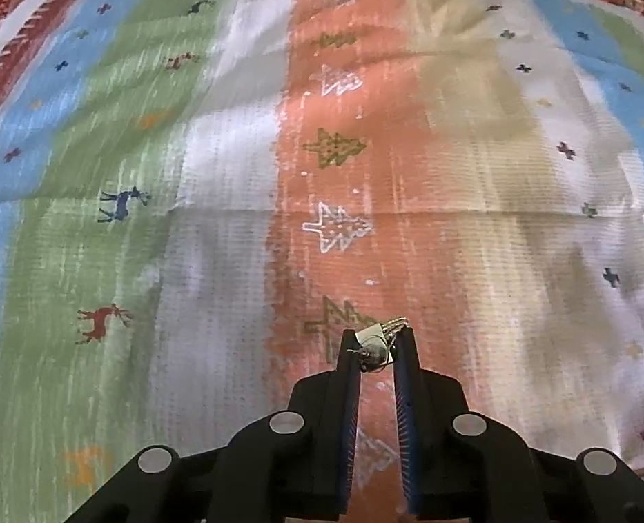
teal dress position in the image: not visible
cloth position in the image: column 341, row 172
point column 251, row 458 z-depth: 71 mm
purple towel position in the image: not in the image
